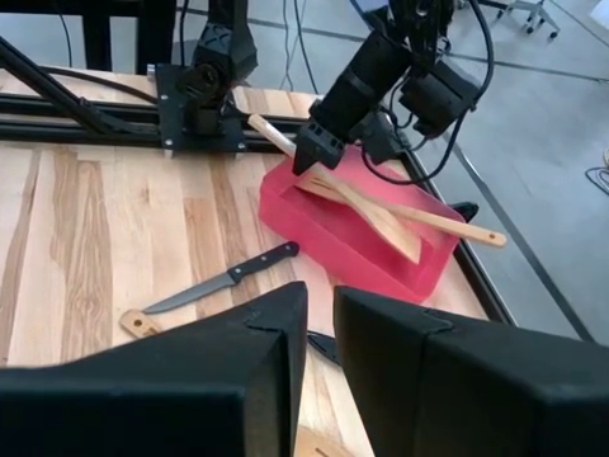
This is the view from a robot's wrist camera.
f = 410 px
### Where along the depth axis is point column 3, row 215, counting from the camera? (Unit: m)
0.460 metres

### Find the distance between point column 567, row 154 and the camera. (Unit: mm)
3011 millimetres

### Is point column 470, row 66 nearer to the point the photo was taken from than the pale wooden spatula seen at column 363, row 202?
no

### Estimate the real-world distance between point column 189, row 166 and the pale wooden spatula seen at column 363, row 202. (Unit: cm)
25.7 centimetres

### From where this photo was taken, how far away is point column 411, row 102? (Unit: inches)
17.9 inches

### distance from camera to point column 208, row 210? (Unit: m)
0.558 metres

